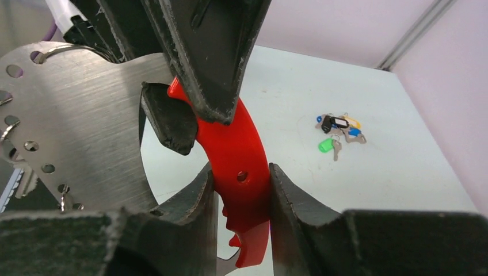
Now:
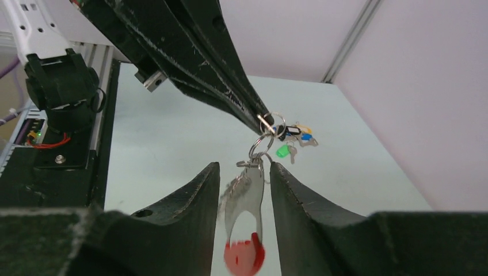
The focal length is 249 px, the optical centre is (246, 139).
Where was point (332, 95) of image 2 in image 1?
[389, 85]
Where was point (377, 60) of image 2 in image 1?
[455, 50]
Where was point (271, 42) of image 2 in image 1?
[328, 18]
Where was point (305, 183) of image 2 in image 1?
[346, 185]
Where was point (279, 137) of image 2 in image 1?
[323, 129]
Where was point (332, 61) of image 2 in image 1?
[395, 45]
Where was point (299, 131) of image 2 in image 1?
[347, 125]
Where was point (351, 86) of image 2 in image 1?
[414, 77]
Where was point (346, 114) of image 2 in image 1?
[403, 109]
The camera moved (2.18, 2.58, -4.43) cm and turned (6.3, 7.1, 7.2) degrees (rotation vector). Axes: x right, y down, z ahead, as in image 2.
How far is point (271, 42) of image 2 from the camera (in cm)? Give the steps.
Same point in image 1: (328, 18)
Lens distortion: small
Without the rotation = (328, 18) rotated by (-6.3, -7.1, -7.2) degrees = (279, 46)
Disparity in x = 279 − 271 = 8 px, too small to triangulate
Depth ≈ 77.9 cm
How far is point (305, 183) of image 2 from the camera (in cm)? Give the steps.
Same point in image 1: (346, 185)
Lens distortion: small
Without the rotation = (346, 185) rotated by (-6.3, -7.1, -7.2) degrees = (320, 200)
Disparity in y = 200 − 183 = 17 px
Pixels from centre = 200 − 139 = 61 px
Depth = (focal length × move down − pixels from centre × move ahead) ÷ disparity = (249 × 2.58 − 61 × (-4.43)) ÷ 17 = (642.42 − (-270.23)) ÷ 17 = 912.65 ÷ 17 = 53.7 cm
